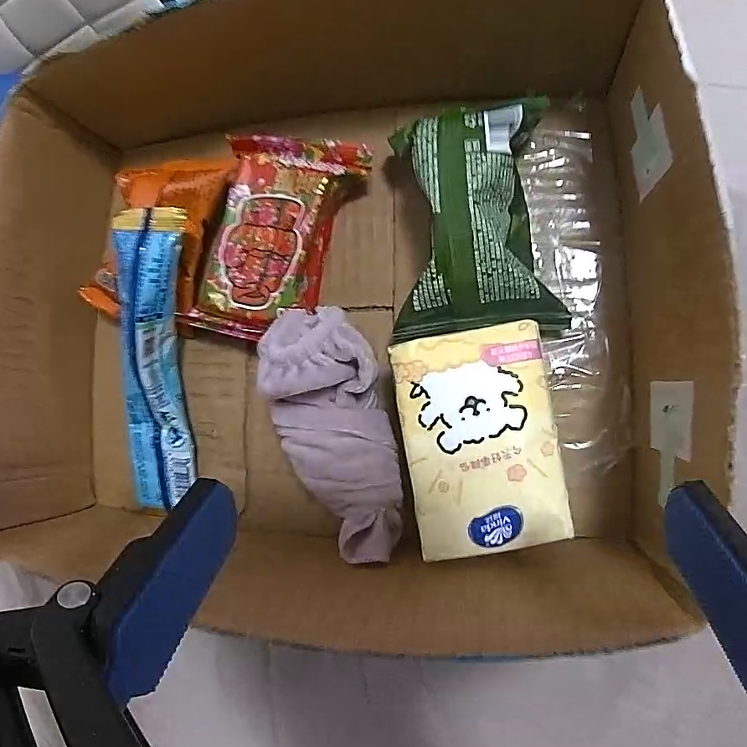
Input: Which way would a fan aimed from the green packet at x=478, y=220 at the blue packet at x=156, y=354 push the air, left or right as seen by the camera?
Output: left
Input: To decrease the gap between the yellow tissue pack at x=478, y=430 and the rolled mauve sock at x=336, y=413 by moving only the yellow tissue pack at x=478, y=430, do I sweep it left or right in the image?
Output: left
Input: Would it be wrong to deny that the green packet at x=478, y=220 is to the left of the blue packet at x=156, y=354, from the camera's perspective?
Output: no
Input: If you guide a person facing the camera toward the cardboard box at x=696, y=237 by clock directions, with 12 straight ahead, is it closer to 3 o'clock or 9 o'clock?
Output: 9 o'clock
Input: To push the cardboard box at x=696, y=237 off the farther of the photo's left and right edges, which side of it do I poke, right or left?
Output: right
